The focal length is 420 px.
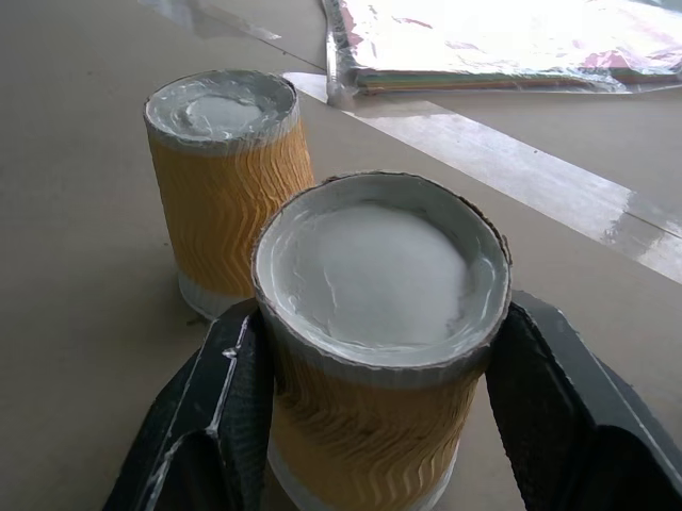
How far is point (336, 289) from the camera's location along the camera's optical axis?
87 millimetres

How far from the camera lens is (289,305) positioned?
84 mm

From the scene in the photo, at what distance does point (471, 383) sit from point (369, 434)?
0.91 inches

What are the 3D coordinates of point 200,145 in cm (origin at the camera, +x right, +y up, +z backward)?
(-4.3, 3.6, -13.3)

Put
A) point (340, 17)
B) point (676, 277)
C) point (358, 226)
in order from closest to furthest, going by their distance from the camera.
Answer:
1. point (358, 226)
2. point (676, 277)
3. point (340, 17)

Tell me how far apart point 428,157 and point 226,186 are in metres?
0.16

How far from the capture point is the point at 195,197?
0.483 ft

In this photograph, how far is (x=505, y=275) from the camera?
0.09 meters

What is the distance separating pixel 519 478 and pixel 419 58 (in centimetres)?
31.9

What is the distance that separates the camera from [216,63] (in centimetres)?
35.1

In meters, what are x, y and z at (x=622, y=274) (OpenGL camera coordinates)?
(0.137, -0.008, -0.197)

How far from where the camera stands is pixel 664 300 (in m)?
0.18

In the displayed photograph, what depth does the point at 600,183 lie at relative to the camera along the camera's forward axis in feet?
0.80

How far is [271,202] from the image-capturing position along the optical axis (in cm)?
14.9

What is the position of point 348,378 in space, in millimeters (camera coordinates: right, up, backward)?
(2, -22, -75)

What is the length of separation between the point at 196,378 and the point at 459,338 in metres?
0.05

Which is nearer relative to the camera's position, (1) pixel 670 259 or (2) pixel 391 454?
(2) pixel 391 454

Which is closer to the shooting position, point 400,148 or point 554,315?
point 554,315

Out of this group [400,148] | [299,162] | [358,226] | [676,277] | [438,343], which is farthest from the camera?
[400,148]

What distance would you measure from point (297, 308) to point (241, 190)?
72mm

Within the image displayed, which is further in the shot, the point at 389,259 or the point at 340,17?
the point at 340,17

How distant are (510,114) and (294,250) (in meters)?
0.27

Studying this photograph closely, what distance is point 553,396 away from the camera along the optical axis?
2.54 inches
